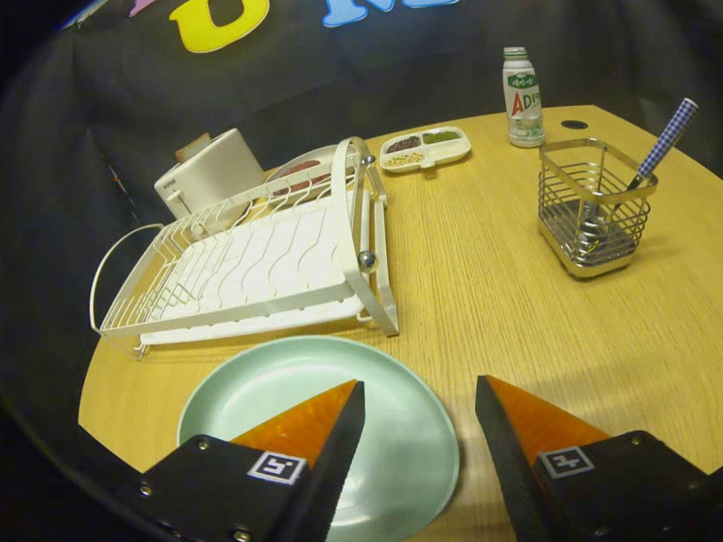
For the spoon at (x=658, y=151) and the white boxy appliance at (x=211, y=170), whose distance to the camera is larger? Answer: The white boxy appliance
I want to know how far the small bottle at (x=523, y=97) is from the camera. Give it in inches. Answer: Around 13.5 inches
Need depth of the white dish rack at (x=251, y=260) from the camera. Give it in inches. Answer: Around 16.7 inches
